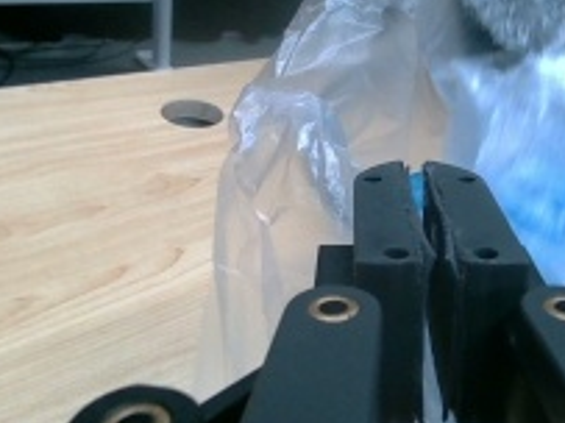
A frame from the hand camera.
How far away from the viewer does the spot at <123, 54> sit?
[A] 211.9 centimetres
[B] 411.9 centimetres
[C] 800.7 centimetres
[A] 211.9 centimetres
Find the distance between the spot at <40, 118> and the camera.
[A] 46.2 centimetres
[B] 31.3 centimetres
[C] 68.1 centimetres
[A] 46.2 centimetres
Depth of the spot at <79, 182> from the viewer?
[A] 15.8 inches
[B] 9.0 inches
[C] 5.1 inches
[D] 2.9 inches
[A] 15.8 inches
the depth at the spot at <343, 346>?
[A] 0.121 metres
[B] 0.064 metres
[B] 0.064 metres
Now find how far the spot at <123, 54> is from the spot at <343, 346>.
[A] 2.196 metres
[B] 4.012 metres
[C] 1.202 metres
[A] 2.196 metres
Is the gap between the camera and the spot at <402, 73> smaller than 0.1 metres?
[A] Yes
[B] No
[B] No
